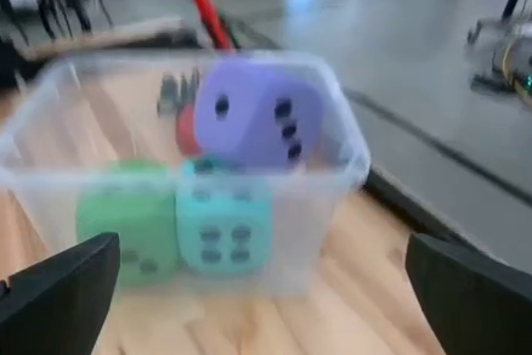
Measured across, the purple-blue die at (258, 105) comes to 10.7 cm.
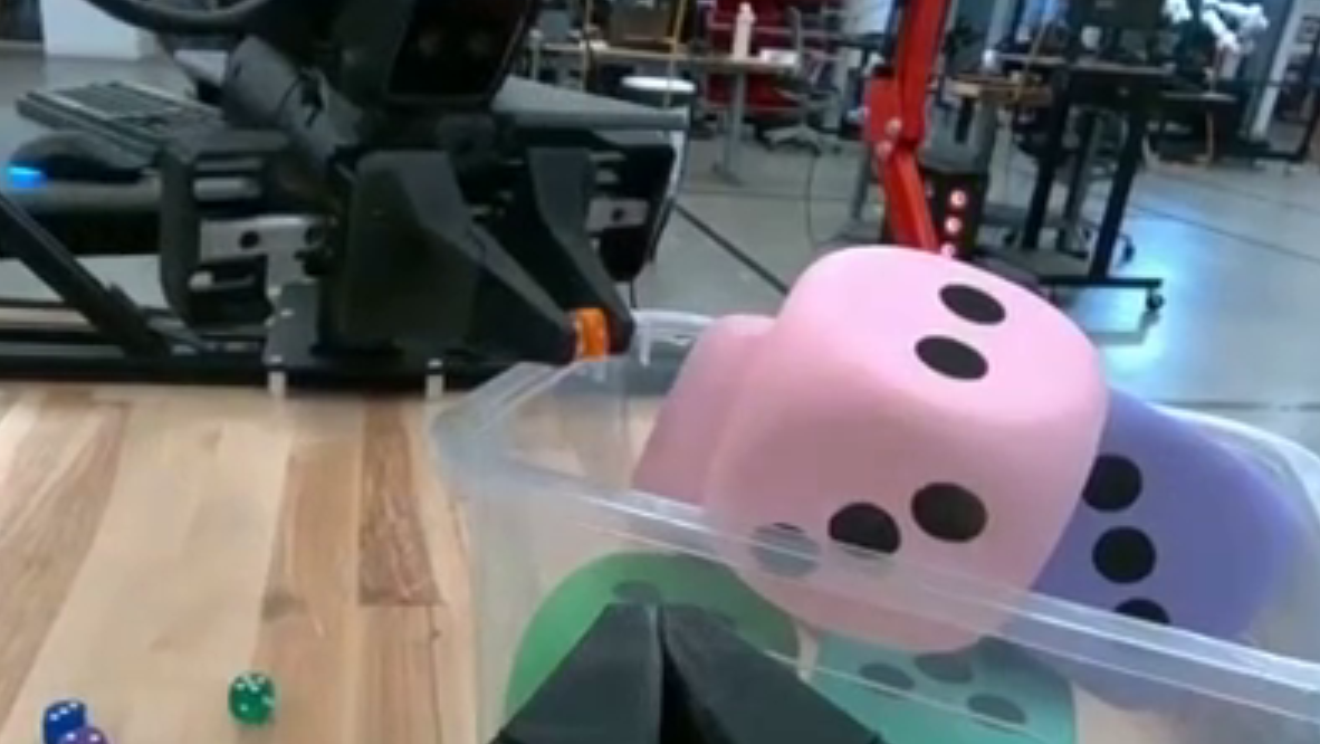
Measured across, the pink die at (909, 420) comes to 8.3 cm.
